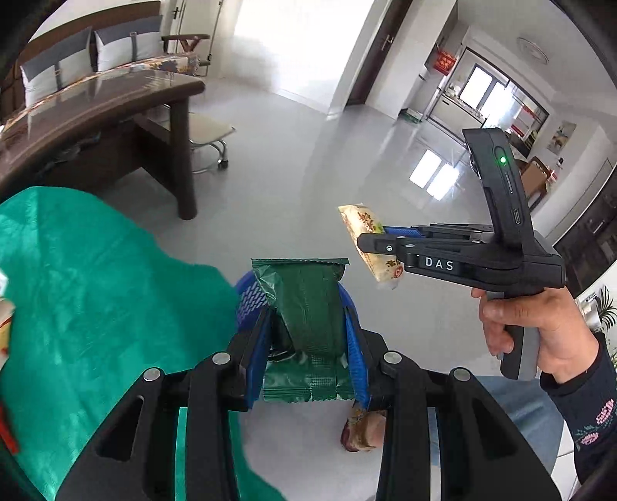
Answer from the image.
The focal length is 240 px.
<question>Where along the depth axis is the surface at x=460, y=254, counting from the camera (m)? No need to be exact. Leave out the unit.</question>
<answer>0.12</answer>
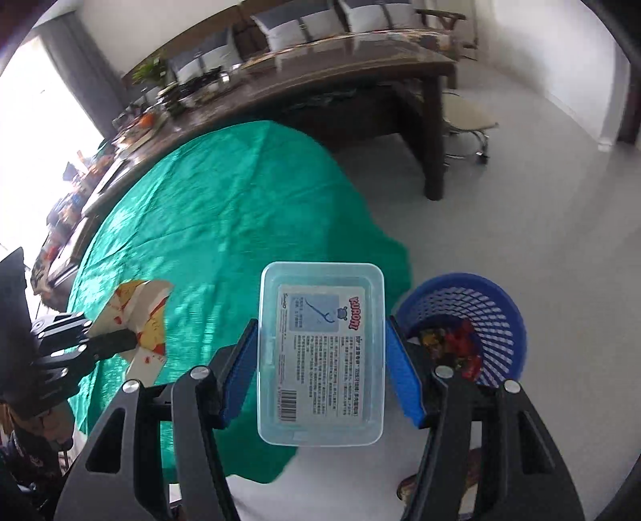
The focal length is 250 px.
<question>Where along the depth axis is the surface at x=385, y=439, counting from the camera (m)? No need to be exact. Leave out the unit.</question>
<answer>0.49</answer>
